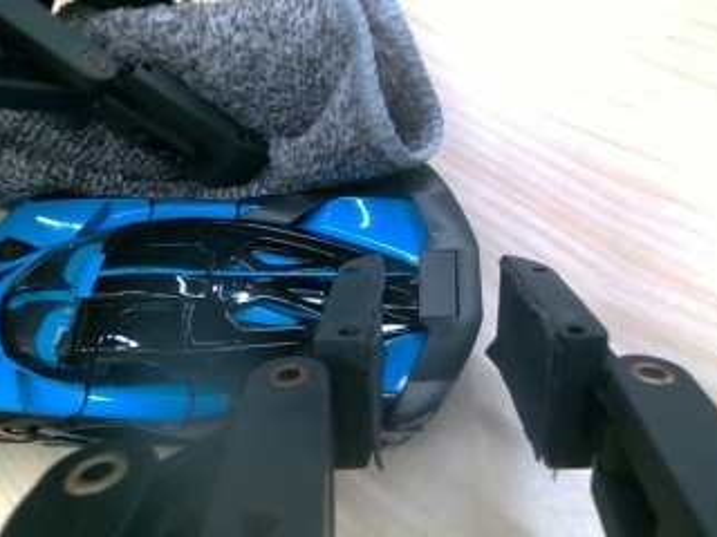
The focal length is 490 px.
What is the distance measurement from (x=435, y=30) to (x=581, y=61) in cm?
6.2

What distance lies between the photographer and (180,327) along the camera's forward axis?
11.9 centimetres

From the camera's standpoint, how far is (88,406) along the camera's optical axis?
0.114 m

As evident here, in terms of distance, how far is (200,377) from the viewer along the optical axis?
100 millimetres

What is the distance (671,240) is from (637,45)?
95 millimetres

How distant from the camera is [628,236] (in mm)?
144

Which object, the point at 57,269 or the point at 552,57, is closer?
the point at 57,269

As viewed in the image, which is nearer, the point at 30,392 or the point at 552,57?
the point at 30,392

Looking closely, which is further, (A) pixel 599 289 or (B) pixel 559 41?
(B) pixel 559 41

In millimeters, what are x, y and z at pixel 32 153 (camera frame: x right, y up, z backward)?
(-89, 32, -142)

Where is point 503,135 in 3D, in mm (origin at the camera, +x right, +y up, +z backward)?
(52, 48, -171)

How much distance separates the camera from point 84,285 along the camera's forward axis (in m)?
0.131

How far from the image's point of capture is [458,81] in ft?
0.617

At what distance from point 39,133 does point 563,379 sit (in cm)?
14.4

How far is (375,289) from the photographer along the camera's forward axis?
84 mm

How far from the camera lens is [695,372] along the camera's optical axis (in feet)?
0.396

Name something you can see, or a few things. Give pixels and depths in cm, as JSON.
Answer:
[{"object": "cloth", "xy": [263, 77], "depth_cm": 12.4}]

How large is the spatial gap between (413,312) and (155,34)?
3.66 inches
